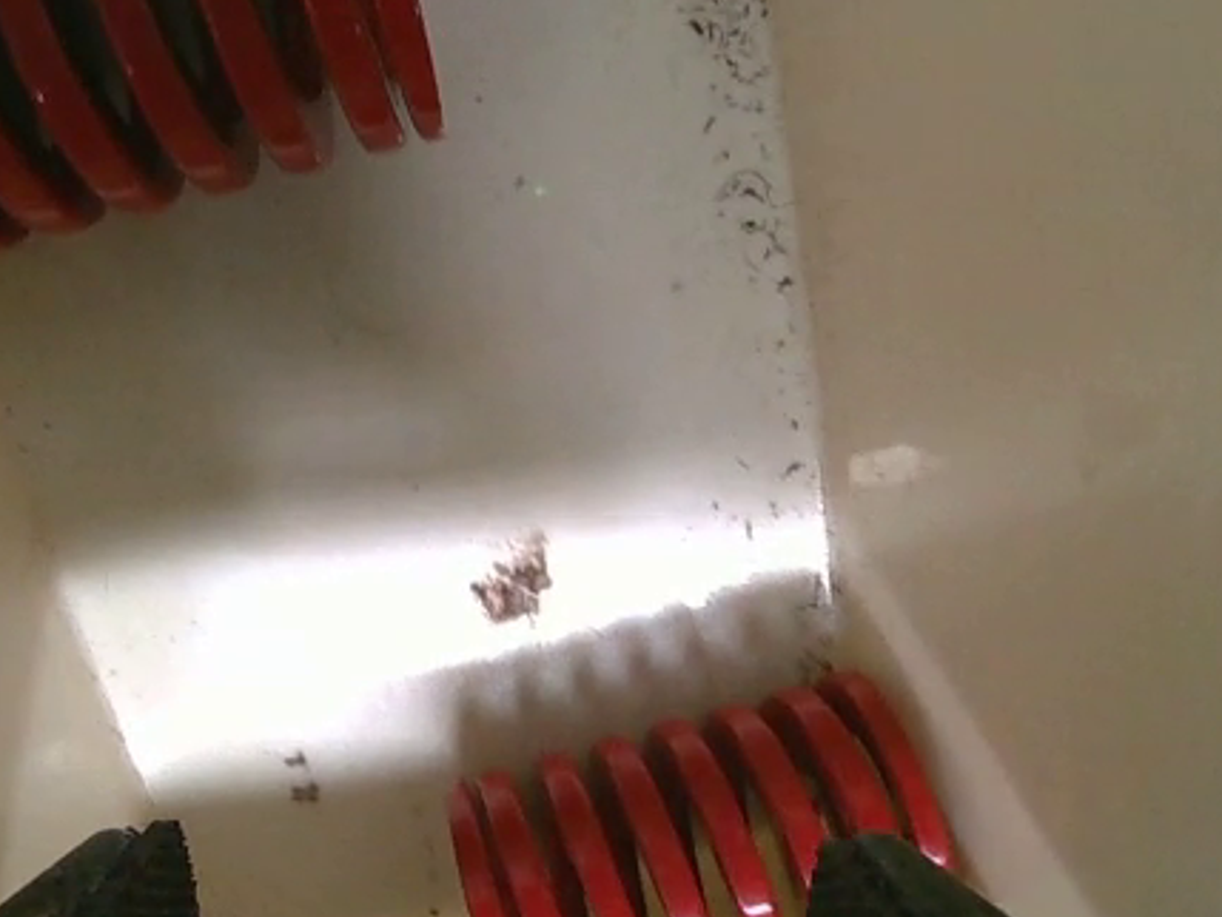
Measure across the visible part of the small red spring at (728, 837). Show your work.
Physical size ≈ 5.2 cm
Endpoints: (471, 915), (924, 779)
Size in the image = √((924 - 471)² + (915 - 779)²) = 473 px
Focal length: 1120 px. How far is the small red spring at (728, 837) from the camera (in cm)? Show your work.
Distance from the camera = focal length · physical size / size in the image = 1120 · 5.2 / 473 = 12.3 cm
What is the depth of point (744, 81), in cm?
12.0
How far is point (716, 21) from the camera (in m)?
0.118
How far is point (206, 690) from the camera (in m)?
0.138
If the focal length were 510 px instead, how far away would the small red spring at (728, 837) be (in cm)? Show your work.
Distance from the camera = focal length · physical size / size in the image = 510 · 5.2 / 473 = 5.6 cm
